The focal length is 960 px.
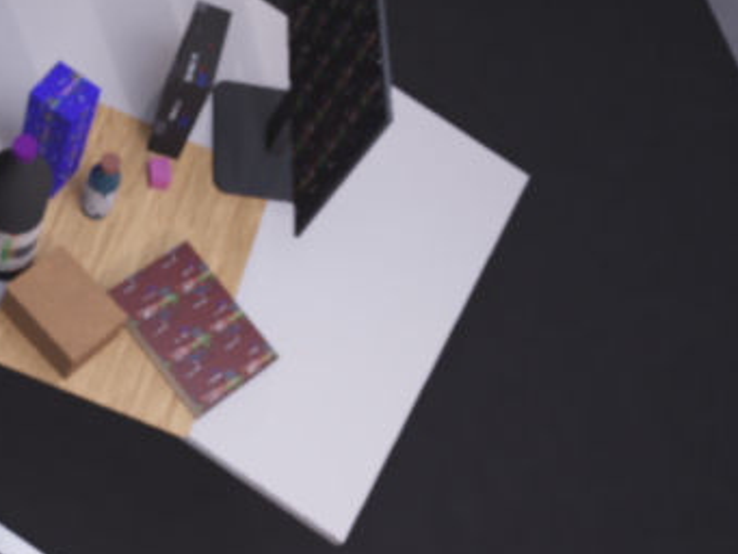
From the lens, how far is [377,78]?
1172 mm

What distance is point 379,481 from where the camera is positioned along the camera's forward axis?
94.21 inches

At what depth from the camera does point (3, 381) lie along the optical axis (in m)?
2.09

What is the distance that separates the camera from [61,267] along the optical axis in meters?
1.28

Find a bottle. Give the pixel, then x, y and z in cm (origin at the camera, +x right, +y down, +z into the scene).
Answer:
[100, 187], at (-38.0, -13.0, 134.3)

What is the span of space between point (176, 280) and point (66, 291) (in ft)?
0.62

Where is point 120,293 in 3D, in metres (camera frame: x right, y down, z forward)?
(-0.355, 0.024, 1.360)

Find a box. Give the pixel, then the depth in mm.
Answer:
(189,81), 1352 mm

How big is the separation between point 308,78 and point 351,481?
589 mm

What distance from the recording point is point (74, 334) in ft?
4.10

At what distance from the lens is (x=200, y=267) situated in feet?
4.70

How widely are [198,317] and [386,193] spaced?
1.439 feet

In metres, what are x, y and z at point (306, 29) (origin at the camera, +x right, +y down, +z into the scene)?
(-0.092, -0.368, 1.444)

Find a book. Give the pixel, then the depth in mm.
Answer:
(191, 330), 1384 mm

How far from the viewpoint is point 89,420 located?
7.039ft

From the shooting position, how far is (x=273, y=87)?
1655 mm
